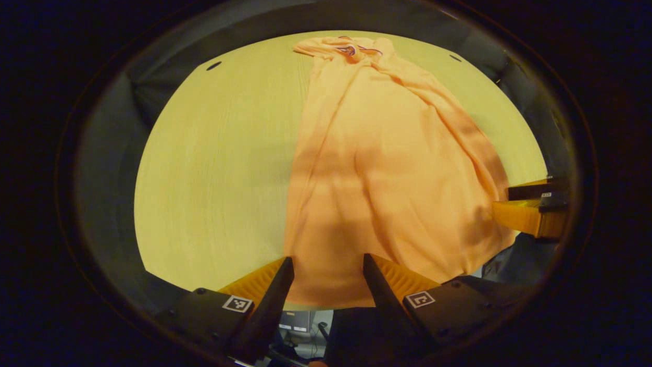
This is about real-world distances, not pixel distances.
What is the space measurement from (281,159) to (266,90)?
165 millimetres

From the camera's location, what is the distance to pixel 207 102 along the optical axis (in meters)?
0.239

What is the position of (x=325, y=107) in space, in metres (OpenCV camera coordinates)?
(0.000, -0.111, 0.195)

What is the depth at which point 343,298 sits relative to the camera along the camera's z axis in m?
0.137

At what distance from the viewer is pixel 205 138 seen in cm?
20.3

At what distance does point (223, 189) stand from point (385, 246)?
19.8 centimetres

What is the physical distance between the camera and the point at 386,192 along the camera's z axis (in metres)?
0.164

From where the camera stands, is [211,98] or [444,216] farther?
[211,98]

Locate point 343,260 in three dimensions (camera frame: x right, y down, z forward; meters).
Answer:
(0.017, 0.087, 0.149)

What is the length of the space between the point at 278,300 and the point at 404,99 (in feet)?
0.995

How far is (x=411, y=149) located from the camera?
176 millimetres

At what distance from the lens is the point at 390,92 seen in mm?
208

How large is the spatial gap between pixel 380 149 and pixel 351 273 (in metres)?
0.155

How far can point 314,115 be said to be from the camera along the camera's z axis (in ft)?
0.636

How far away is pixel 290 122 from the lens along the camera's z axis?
0.650 ft

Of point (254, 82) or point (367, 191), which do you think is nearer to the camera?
point (367, 191)

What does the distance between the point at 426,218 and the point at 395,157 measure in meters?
0.086

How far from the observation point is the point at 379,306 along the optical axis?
0.078m

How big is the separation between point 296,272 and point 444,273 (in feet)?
0.580

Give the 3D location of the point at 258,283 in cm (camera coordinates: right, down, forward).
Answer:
(-4.6, 7.7, 8.7)
